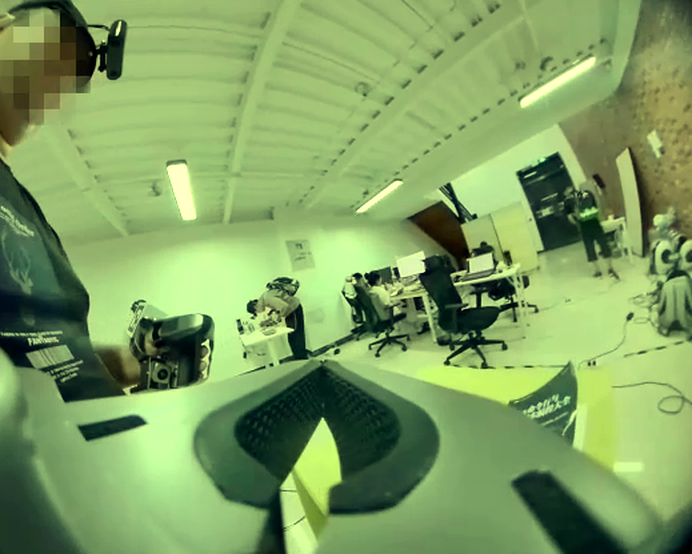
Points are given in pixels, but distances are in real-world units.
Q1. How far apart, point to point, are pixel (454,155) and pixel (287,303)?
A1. ~3.98 m

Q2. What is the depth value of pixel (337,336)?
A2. Approximately 3.89 m.

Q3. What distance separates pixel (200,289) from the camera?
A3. Somewhere near 2.79 m.

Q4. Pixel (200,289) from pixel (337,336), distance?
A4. ~2.64 m

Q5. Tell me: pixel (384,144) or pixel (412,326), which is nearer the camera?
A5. pixel (384,144)

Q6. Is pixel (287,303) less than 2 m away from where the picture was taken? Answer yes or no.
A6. no

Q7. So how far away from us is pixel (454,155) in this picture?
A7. 3.20 m, roughly.

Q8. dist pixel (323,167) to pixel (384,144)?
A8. Just about 1.01 m.

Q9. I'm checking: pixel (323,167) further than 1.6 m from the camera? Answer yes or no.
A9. yes

